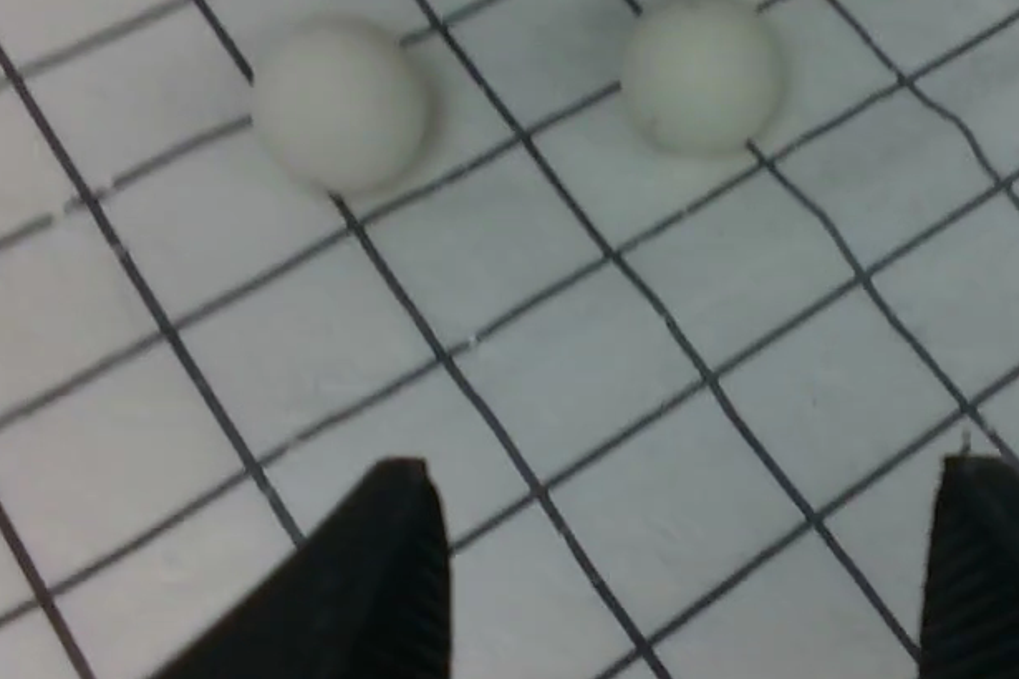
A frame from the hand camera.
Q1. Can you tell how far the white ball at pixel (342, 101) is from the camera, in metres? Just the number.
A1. 0.341

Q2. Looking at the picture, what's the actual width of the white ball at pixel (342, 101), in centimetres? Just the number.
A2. 3.8

